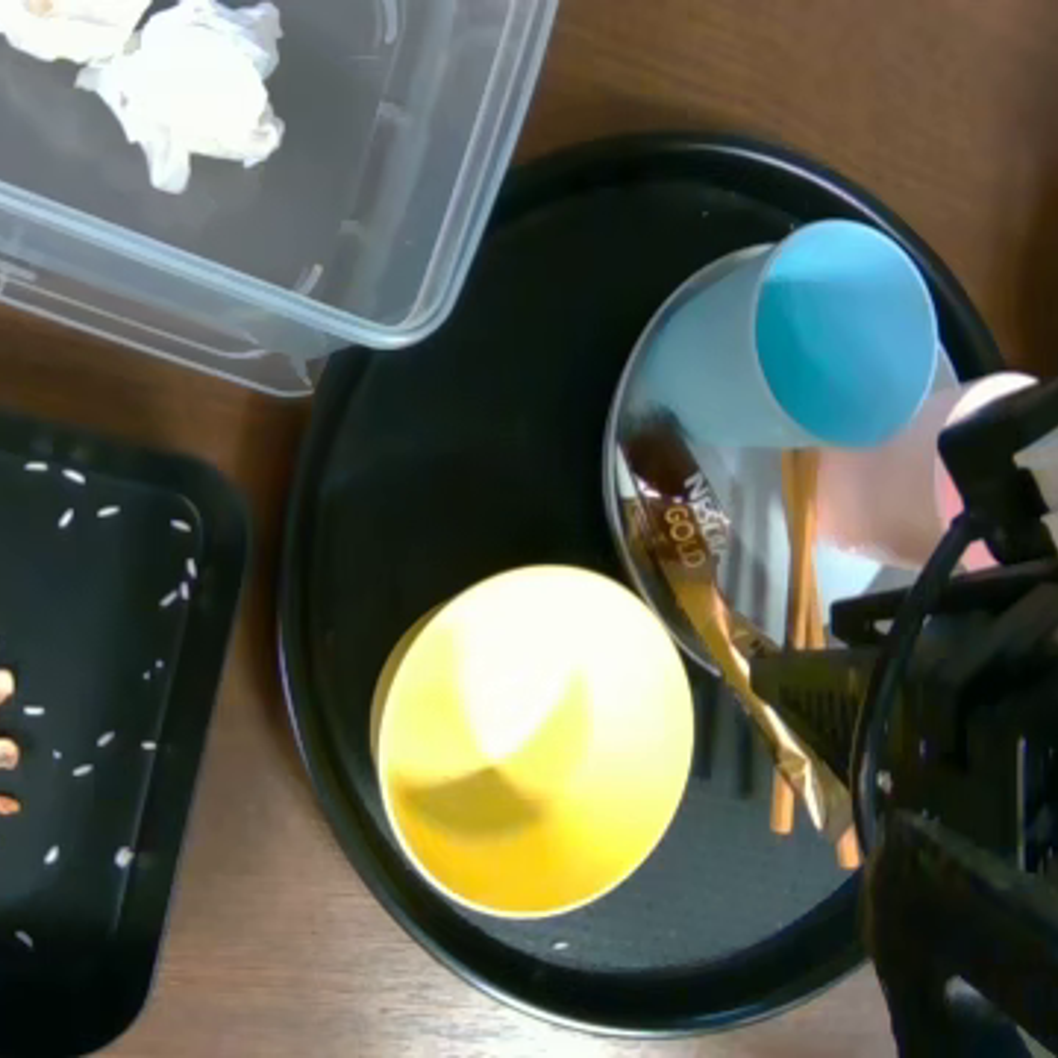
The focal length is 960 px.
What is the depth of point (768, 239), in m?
0.41
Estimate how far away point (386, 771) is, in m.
0.31
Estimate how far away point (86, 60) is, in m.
0.29
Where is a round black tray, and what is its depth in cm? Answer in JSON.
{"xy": [448, 483], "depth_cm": 36.4}
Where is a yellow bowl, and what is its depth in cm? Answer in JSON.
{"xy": [533, 700], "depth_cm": 37.1}
